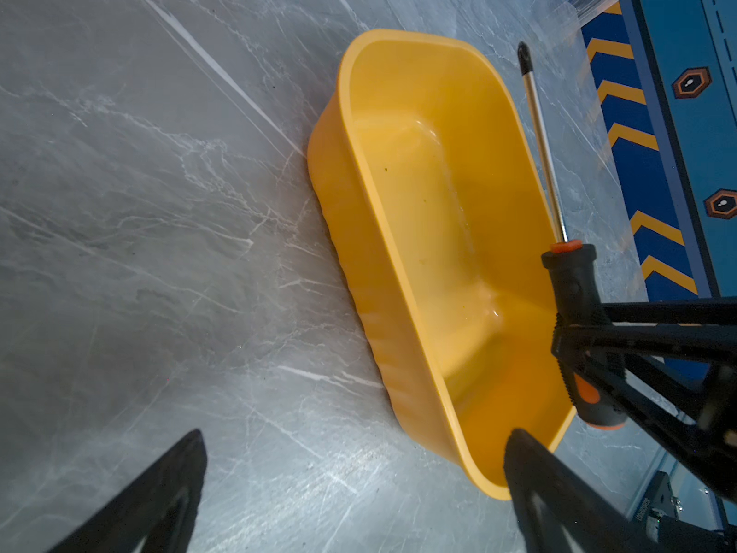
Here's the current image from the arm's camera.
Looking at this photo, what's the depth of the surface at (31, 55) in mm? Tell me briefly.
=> Somewhere near 128 millimeters.
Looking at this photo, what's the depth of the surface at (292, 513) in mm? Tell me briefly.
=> Somewhere near 163 millimeters.
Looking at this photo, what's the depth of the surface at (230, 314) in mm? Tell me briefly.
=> Somewhere near 158 millimeters.
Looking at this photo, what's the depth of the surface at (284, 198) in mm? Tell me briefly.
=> Somewhere near 185 millimeters.
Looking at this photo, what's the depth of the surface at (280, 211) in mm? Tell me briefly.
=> Somewhere near 182 millimeters.
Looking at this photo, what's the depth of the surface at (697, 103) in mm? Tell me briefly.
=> Somewhere near 540 millimeters.
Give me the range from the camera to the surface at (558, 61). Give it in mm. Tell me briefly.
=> 486 millimeters or so.
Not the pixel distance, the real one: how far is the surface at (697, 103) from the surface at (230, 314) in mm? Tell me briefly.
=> Somewhere around 799 millimeters.
